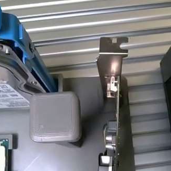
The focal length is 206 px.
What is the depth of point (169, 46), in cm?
28.0
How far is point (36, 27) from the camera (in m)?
0.29
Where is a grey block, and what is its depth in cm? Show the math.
Pixel: (55, 117)
Opposite edges: (54, 92), (56, 142)
Span in the image = √((56 - 54)² + (142 - 92)²) = 50 px
Physical span ≈ 2.8 cm
Depth = focal length × physical span / span in the image = 206 × 2.8 / 50 = 11.5 cm
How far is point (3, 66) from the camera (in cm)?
13.3
